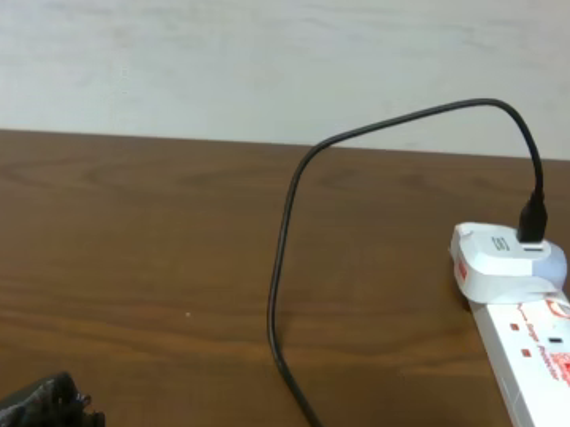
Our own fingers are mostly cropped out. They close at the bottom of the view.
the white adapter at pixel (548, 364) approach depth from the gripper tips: 0.16 meters
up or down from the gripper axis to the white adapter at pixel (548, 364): Down
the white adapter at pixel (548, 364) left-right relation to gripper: Right
